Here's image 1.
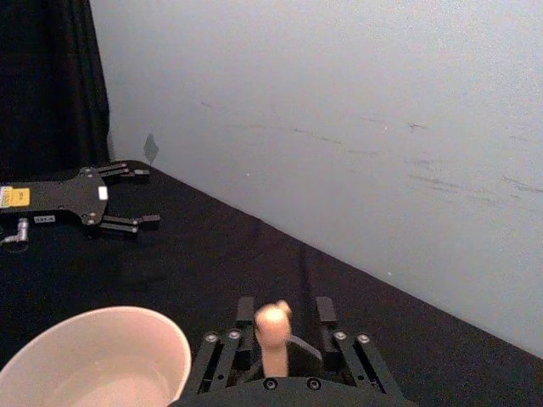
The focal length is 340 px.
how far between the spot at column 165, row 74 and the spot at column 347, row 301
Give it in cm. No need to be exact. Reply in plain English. Approximately 57 cm.
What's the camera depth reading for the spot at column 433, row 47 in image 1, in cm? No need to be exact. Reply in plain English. Approximately 36 cm.
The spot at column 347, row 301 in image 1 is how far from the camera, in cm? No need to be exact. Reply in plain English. Approximately 43 cm.
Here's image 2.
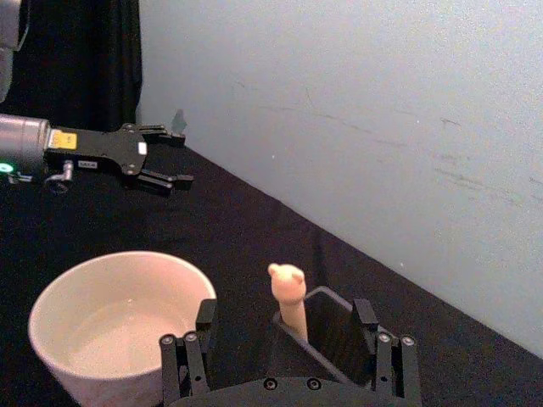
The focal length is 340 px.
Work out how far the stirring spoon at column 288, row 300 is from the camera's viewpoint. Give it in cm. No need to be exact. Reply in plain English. Maybe 18 cm.
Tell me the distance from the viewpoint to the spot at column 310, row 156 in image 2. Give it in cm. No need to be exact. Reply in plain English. Close to 57 cm.
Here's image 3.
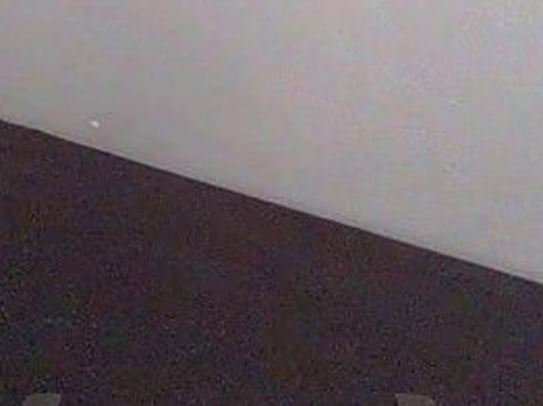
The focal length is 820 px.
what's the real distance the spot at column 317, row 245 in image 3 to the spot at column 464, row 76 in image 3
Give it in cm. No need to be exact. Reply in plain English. My estimate is 11 cm.
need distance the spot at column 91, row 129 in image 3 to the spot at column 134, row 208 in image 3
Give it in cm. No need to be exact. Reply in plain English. Best guess: 8 cm.
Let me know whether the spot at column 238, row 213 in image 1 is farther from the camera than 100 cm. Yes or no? no
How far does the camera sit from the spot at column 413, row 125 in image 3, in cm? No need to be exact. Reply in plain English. I'd say 42 cm.
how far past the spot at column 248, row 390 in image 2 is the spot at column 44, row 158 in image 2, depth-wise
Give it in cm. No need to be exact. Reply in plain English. The spot at column 44, row 158 in image 2 is 24 cm farther back.
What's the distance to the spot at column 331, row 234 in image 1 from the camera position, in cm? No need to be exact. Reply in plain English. It's roughly 53 cm from the lens.
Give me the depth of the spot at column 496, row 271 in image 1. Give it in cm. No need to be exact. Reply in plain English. Around 38 cm.
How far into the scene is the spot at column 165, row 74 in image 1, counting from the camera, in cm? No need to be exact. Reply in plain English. Roughly 70 cm from the viewpoint.
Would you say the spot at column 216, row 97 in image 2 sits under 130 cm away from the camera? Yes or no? yes
